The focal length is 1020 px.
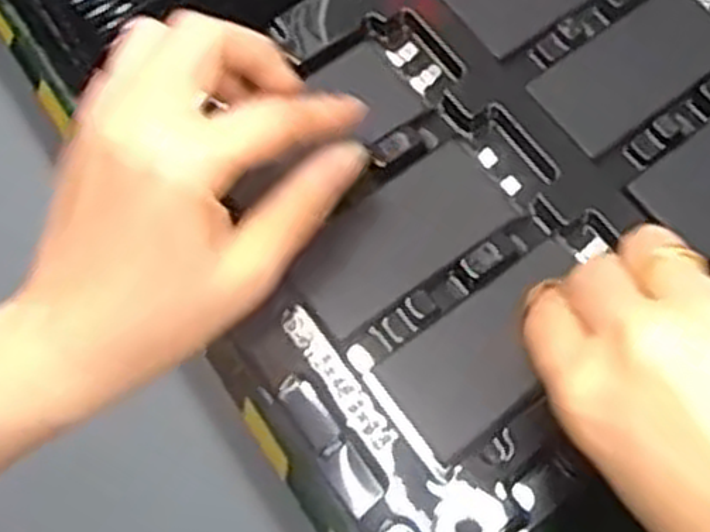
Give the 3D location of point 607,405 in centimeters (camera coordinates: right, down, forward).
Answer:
(6.3, 3.5, 25.3)

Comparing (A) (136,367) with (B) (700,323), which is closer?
(B) (700,323)

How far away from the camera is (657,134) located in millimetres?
382

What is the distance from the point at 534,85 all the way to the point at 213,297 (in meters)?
0.154

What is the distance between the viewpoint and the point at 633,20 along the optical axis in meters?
0.406

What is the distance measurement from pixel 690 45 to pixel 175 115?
206mm

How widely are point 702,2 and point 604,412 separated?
225mm

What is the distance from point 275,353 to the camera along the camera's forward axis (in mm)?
388

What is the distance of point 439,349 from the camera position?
368mm

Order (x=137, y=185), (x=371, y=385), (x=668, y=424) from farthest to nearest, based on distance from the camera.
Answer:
(x=371, y=385) → (x=137, y=185) → (x=668, y=424)

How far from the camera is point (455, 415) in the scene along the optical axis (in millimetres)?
357

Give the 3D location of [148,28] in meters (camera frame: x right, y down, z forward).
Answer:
(-0.068, -0.079, 0.348)

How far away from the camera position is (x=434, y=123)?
0.402 meters

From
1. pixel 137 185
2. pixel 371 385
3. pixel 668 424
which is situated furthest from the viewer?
pixel 371 385

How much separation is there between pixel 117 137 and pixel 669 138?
0.201 m

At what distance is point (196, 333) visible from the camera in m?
0.349

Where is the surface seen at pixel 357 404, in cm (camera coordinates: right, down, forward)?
(0.2, 4.8, 36.5)

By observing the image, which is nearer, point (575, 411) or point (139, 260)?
point (575, 411)

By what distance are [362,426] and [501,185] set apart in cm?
10.5

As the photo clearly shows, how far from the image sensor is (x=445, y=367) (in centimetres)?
36.5

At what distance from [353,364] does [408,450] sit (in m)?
0.037

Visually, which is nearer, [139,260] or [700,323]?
[700,323]

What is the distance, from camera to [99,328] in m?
0.339
